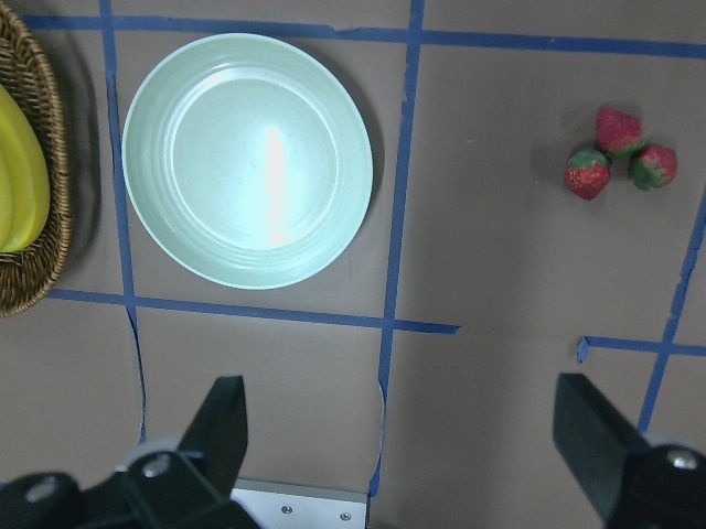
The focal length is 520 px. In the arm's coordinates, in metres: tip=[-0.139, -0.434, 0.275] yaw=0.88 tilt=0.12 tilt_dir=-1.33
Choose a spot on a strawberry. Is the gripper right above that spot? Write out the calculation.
Strawberry: pixel (587, 173)
Going straight down, the gripper lands at: (406, 208)
Offset right in the picture ≈ 0.131 m
Offset up in the picture ≈ 0.031 m
Picture right, in the arm's axes = (cos(yaw), sin(yaw)) = (cos(0.88), sin(0.88)) = (0.637, 0.771)
Picture up, in the arm's axes = (-sin(yaw), cos(yaw)) = (-0.771, 0.637)
Move = offset right × picture right + offset up × picture up = 0.131 × (0.637, 0.771) + 0.031 × (-0.771, 0.637) = (0.060, 0.121) m
Goal = tip + move = (-0.139, -0.434) + (0.060, 0.121) = (-0.079, -0.313) m
Distance to move = √(0.060² + 0.121²) = 0.135 m
Lined up (within 0.02 m)? 0.135 ≥ 0.02, so no
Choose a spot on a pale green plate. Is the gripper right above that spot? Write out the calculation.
Pale green plate: pixel (248, 160)
Going straight down, the gripper lands at: (406, 208)
Offset right in the picture ≈ -0.128 m
Offset up in the picture ≈ 0.042 m
Picture right, in the arm's axes = (cos(yaw), sin(yaw)) = (cos(0.88), sin(0.88)) = (0.637, 0.771)
Picture up, in the arm's axes = (-sin(yaw), cos(yaw)) = (-0.771, 0.637)
Move = offset right × picture right + offset up × picture up = -0.128 × (0.637, 0.771) + 0.042 × (-0.771, 0.637) = (-0.114, -0.072) m
Goal = tip + move = (-0.139, -0.434) + (-0.114, -0.072) = (-0.253, -0.506) m
Distance to move = √((-0.114)² + (-0.072)²) = 0.135 m
Lined up (within 0.02 m)? 0.135 ≥ 0.02, so no
